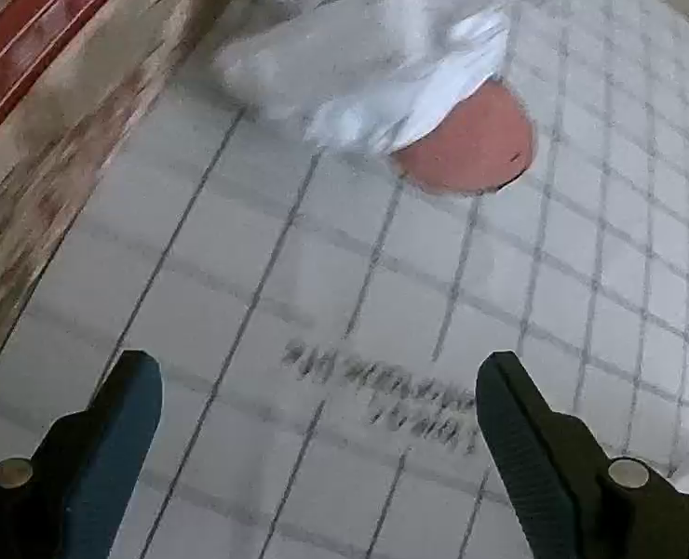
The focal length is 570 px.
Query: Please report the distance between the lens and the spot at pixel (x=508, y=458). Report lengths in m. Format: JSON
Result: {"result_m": 0.100}
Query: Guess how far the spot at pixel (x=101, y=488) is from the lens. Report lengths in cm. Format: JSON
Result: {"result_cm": 7.9}
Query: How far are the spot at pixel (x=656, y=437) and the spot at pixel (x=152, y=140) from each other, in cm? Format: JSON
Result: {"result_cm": 22.1}
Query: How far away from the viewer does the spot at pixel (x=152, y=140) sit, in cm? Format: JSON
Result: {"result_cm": 17.3}
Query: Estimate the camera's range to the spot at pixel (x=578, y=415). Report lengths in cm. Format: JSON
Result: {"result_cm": 19.4}
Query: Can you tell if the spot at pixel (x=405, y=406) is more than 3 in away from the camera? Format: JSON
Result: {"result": true}
